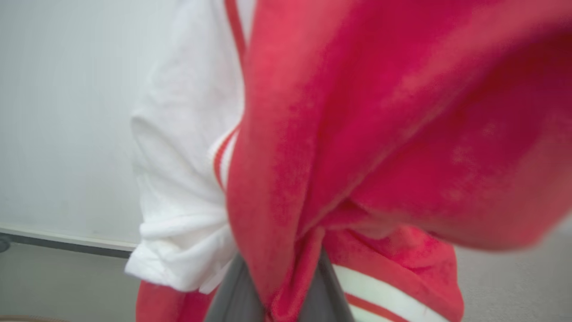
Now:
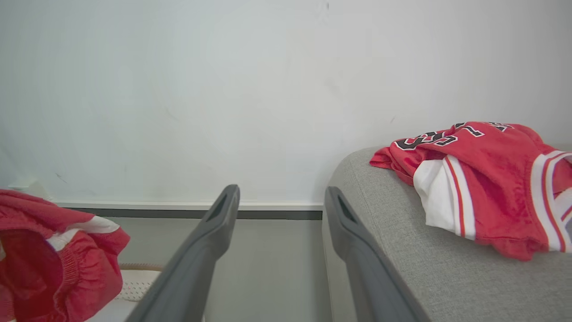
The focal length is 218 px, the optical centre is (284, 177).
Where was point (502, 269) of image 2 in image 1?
out of view
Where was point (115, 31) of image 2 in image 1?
[81, 89]
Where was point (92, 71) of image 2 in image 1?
[55, 119]
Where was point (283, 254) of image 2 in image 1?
out of view
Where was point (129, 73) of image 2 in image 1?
[91, 127]
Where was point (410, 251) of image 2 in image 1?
out of view
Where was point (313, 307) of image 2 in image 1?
out of view
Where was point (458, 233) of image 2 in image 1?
out of view
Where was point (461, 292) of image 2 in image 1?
out of view
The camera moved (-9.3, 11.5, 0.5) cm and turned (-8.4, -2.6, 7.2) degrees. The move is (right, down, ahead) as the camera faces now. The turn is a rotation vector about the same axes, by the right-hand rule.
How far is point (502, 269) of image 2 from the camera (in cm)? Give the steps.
Same point in image 1: out of view, so can't triangulate
Depth ~ 19.4 cm
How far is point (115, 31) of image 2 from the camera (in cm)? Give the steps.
Same point in image 1: (81, 89)
Lens distortion: too large to triangulate
Depth ~ 47.4 cm
